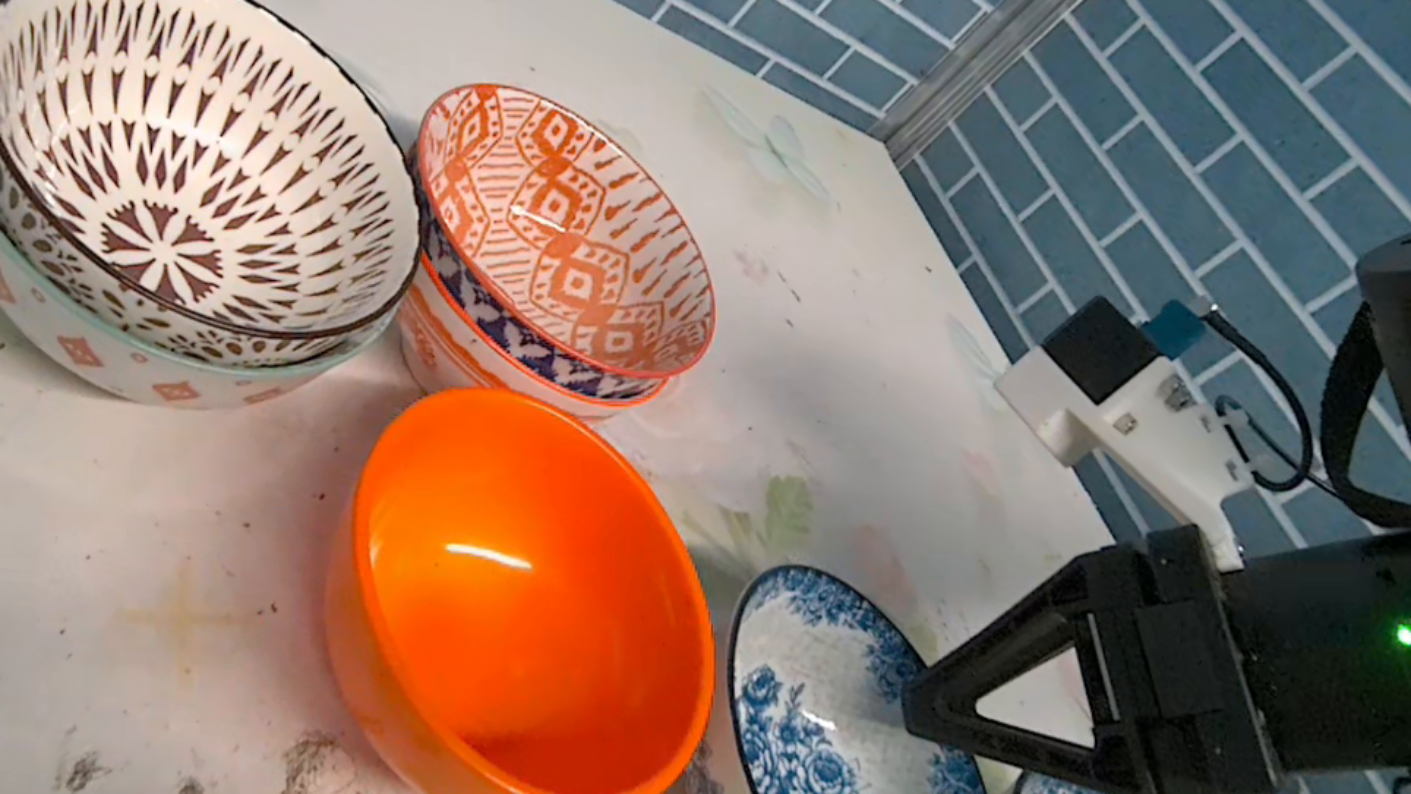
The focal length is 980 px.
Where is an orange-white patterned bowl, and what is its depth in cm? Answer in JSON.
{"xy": [571, 239], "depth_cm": 37.8}
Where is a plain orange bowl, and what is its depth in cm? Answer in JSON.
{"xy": [513, 623], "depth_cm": 29.2}
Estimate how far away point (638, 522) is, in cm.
29.3
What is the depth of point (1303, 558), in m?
0.263
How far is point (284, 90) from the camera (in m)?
0.300
